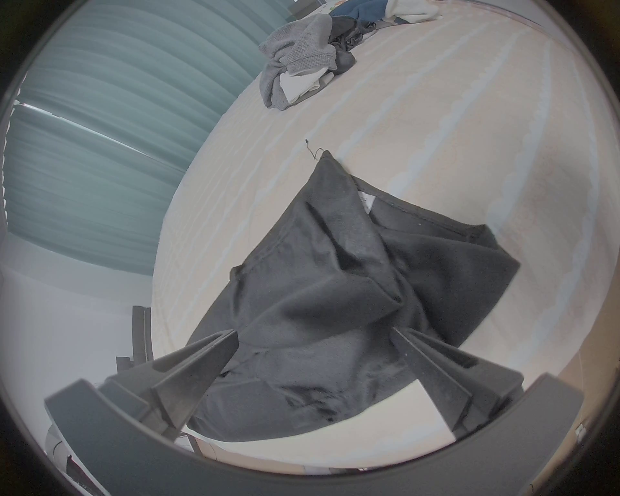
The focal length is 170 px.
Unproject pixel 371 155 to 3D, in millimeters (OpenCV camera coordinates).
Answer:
(61, -92, 147)

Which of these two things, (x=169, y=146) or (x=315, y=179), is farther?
(x=169, y=146)

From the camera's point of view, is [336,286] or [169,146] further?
[169,146]

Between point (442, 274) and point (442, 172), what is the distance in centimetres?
8.3

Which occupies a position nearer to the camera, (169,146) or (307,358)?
(307,358)

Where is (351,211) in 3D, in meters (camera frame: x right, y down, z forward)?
(0.034, -0.030, 0.133)

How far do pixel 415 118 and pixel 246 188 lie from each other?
10.38 inches

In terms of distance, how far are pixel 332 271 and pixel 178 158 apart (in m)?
1.698

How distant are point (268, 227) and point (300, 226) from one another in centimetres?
6.8

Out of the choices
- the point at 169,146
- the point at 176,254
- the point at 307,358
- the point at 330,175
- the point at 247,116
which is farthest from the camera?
the point at 169,146

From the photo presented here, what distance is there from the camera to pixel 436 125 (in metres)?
0.111

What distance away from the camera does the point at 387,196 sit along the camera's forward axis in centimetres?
12.9

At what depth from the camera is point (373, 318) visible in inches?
3.90

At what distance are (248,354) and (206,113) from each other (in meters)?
1.601

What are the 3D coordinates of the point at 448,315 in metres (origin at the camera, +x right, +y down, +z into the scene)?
(0.084, 0.041, 0.080)

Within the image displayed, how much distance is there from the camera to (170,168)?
3.642ft

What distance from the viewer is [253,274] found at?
177 millimetres

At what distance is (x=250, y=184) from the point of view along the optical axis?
0.270 metres

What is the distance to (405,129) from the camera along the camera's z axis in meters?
0.130

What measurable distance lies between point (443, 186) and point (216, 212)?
0.385m

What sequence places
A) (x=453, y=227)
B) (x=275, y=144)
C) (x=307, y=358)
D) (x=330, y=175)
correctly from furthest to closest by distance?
(x=275, y=144)
(x=330, y=175)
(x=307, y=358)
(x=453, y=227)

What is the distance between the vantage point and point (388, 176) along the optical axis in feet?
0.436

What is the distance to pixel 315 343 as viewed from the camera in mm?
120
